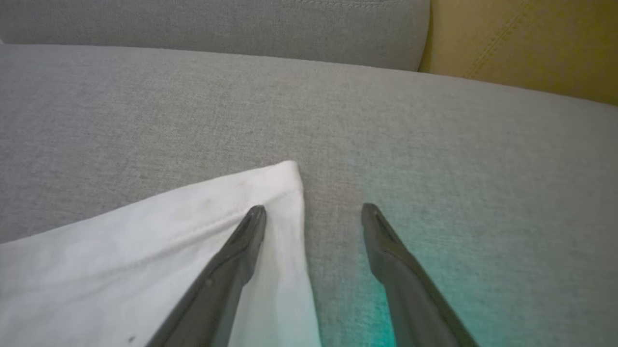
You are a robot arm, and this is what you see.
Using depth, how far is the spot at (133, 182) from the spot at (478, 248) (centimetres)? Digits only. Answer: 15.1
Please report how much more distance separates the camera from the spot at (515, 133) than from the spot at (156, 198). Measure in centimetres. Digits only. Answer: 2.6
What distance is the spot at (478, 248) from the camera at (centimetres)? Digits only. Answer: 9.8
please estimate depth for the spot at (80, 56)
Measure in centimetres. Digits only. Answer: 14.6
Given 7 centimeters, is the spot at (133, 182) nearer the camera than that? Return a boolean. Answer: false
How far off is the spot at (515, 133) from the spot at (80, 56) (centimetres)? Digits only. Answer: 26.9
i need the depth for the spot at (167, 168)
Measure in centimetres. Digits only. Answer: 10.8
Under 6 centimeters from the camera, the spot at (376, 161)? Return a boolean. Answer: false
